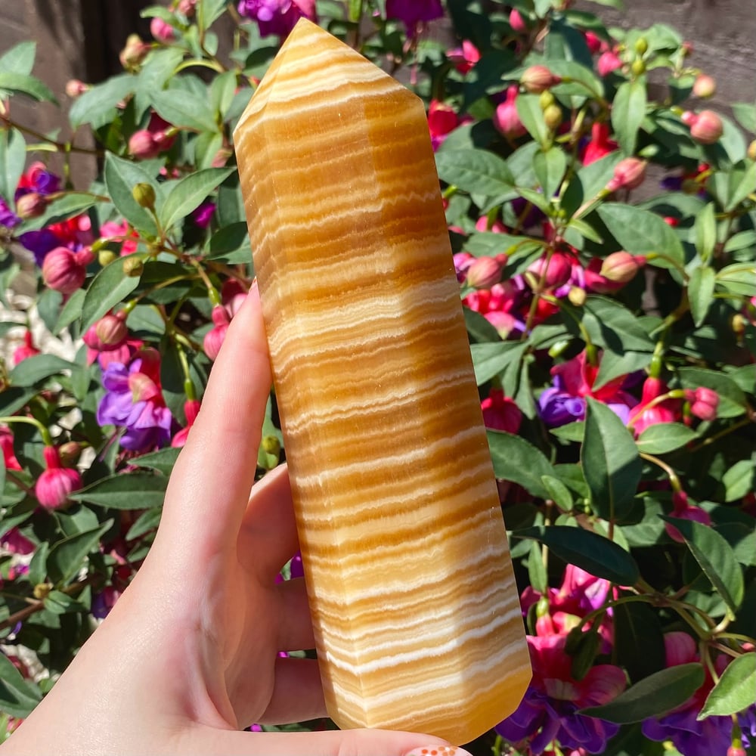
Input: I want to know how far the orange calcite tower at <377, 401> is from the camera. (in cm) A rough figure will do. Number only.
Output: 31
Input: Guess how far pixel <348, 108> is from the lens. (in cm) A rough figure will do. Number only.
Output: 30
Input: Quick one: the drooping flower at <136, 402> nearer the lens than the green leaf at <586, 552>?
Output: No.
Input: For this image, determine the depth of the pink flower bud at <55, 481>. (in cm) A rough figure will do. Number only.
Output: 43
